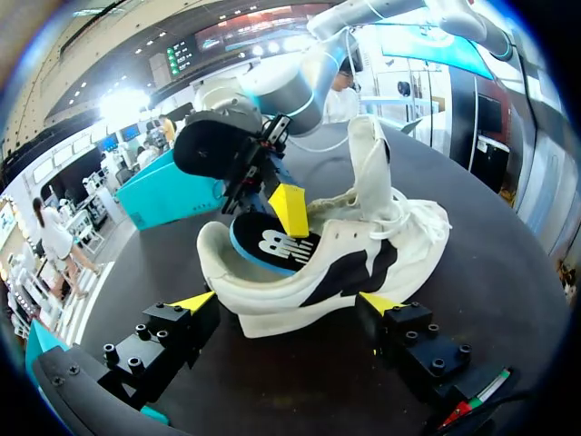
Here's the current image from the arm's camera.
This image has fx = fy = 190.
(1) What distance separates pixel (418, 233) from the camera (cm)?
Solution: It's roughly 15.0 centimetres from the lens.
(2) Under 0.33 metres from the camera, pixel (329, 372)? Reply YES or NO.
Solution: YES
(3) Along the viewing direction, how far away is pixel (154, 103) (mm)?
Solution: Its depth is about 4603 millimetres.
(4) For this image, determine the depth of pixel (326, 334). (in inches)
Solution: About 6.6 inches.
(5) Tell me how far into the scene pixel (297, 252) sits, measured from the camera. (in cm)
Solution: Close to 14.5 centimetres.
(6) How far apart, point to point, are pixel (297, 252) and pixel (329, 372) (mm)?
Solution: The distance is about 121 millimetres.
